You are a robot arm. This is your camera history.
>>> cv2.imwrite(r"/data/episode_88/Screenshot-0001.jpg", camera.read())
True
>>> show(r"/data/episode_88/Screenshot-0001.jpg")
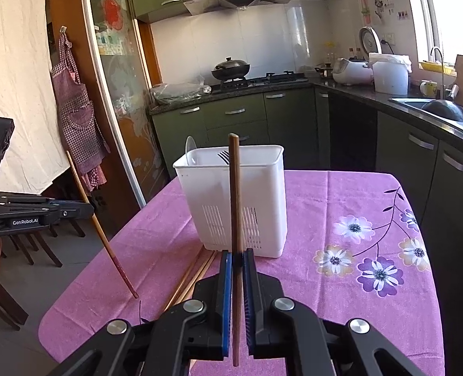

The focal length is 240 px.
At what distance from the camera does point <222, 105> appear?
1.750 meters
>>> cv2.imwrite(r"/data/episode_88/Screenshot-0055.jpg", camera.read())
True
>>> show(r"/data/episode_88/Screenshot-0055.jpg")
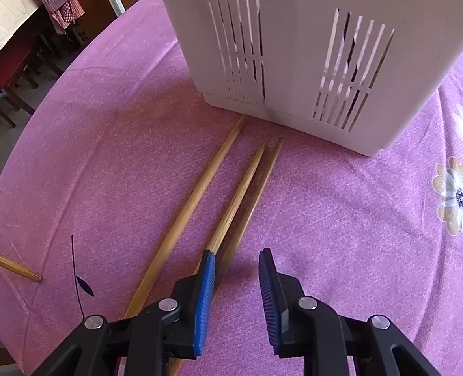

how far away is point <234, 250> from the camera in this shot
0.134 meters
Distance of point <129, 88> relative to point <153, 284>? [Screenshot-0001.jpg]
1.560 meters
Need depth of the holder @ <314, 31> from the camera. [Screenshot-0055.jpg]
0.079 meters
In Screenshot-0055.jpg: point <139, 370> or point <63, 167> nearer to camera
Point <139, 370>
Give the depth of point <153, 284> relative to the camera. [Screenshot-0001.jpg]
0.346 meters
